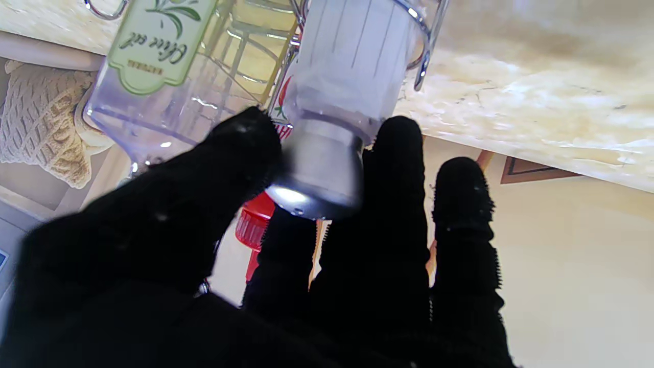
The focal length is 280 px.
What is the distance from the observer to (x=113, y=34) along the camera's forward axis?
31.3 centimetres

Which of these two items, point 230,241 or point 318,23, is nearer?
point 318,23

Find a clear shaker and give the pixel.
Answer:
(347, 77)

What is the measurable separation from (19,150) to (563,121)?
0.628 meters

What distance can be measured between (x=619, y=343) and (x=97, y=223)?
1.154ft

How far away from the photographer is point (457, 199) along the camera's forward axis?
0.372 feet

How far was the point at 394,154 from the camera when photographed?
0.334 ft

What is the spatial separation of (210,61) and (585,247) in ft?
1.064

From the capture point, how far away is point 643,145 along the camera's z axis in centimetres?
17.4

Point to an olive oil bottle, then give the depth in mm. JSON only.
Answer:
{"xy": [158, 51], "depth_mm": 89}

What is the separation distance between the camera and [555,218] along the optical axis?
10.14 inches

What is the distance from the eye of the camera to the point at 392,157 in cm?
10.2

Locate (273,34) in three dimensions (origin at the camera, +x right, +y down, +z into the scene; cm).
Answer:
(-1.9, -5.8, 10.5)

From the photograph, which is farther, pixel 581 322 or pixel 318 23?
pixel 581 322

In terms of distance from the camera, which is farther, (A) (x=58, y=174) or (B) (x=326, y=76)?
(A) (x=58, y=174)

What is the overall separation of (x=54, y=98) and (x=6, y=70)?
14.2 cm

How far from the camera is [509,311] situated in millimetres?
257

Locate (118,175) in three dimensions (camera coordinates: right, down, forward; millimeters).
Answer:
(-263, -17, 354)

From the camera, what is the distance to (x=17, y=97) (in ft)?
1.370
